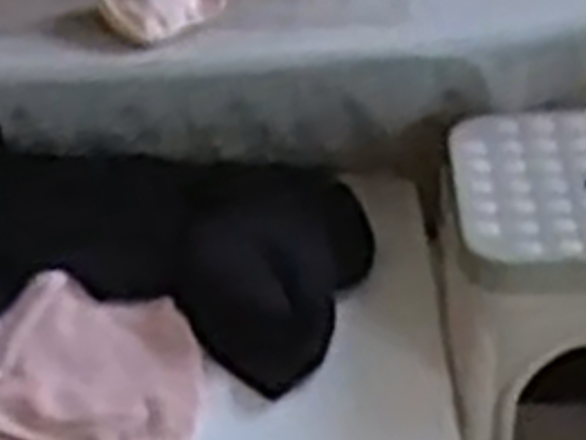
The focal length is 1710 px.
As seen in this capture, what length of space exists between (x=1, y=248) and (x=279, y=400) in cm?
38.5

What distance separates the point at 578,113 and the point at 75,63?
0.563 metres

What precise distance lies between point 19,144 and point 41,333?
0.859ft

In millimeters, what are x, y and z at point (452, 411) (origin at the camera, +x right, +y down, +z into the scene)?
(157, 189, 1699)

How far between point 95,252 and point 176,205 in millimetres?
104

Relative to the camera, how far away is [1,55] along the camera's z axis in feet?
6.286

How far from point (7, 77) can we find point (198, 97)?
0.702ft

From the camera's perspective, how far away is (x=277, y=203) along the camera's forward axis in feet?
6.107

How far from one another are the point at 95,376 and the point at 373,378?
292 millimetres

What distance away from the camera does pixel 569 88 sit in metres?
1.910

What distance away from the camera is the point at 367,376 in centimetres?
178.5

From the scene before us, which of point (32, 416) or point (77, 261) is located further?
point (77, 261)

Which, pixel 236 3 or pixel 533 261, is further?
pixel 236 3

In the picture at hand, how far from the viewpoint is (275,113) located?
74.65 inches

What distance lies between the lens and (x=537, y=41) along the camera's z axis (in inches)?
73.97

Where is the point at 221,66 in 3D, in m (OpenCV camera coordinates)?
(-0.079, -0.169, 1.875)

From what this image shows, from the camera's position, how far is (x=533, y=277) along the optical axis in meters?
1.690

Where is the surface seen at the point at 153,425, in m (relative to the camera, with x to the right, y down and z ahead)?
(-0.133, 0.197, 1.652)

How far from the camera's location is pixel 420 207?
1.948 meters

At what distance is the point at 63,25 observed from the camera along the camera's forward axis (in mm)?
1931
